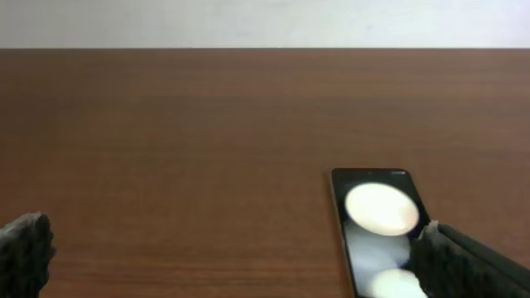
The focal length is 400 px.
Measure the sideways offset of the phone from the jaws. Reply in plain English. It comes to 0.11 metres right.
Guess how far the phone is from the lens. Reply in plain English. The depth is 0.32 metres.
